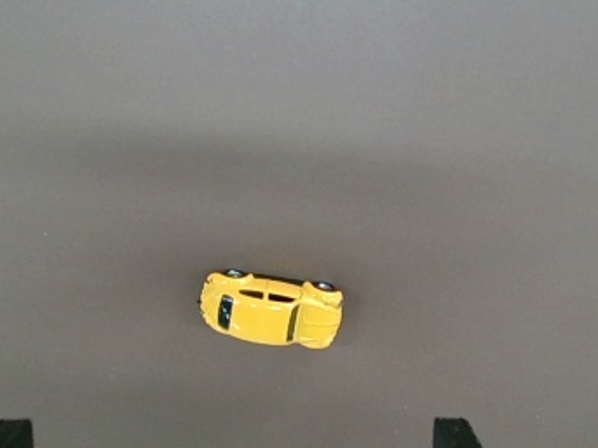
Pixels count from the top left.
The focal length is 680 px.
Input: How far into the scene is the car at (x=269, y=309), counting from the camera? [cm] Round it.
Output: about 48 cm
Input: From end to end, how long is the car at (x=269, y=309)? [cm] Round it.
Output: about 10 cm
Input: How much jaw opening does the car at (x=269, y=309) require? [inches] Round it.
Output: about 2 in
